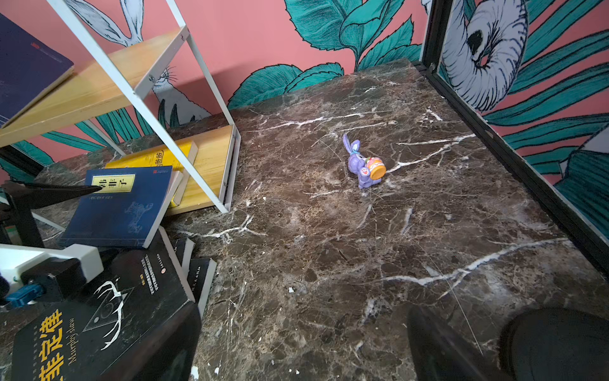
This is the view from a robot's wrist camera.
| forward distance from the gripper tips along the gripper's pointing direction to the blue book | 244 millimeters. |
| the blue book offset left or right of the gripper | Left: 300 millimeters. |
